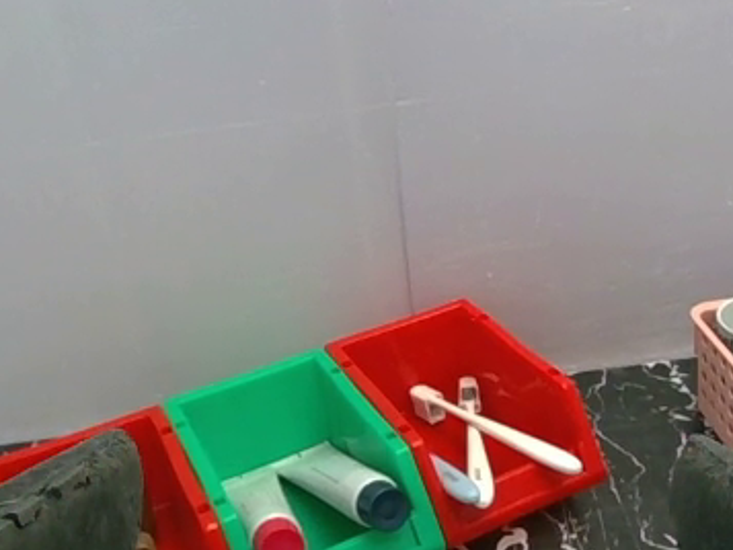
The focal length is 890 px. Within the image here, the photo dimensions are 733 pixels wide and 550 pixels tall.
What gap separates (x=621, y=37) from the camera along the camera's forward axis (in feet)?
2.064

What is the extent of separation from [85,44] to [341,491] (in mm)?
342

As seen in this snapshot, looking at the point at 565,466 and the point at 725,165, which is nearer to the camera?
the point at 565,466

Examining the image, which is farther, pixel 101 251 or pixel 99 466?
pixel 101 251

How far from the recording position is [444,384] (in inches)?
26.91

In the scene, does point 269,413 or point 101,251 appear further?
point 101,251

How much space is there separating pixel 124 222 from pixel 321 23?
0.204 m

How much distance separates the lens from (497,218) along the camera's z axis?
68.0cm

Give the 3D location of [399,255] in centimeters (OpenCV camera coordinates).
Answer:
(2.6, -1.4, 68.8)

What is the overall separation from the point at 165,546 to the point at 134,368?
0.178m

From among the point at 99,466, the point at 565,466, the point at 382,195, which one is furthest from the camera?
the point at 382,195

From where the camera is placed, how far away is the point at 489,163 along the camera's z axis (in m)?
0.661

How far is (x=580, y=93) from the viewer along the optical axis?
2.111 ft

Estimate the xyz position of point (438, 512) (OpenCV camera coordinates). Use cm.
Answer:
(4.4, 14.3, 52.4)

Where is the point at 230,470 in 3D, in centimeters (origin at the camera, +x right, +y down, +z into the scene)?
(-9.7, 14.2, 63.9)

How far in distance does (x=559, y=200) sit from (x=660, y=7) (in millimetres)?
151

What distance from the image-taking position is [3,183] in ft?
2.135

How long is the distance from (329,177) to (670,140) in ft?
0.837

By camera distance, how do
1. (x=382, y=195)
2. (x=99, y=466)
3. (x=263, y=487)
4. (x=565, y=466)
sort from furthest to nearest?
(x=382, y=195) → (x=263, y=487) → (x=565, y=466) → (x=99, y=466)

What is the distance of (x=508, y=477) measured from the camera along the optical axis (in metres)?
0.547

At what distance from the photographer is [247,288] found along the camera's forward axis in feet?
2.274

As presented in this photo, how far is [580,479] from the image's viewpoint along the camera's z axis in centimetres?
55.3

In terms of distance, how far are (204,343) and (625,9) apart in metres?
0.400
